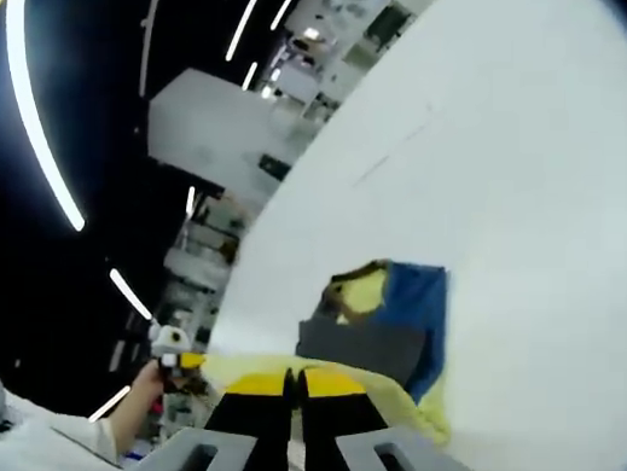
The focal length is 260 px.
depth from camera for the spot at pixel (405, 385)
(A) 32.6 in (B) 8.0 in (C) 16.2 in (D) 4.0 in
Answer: (B) 8.0 in
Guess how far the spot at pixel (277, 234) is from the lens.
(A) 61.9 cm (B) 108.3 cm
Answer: (B) 108.3 cm
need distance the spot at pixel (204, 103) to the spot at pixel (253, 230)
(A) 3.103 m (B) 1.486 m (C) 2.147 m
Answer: (C) 2.147 m
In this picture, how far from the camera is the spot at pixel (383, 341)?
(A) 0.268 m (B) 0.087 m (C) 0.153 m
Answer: (A) 0.268 m
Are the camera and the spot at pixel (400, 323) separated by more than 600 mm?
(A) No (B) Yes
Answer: (A) No
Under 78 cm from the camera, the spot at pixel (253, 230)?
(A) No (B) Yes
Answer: (A) No
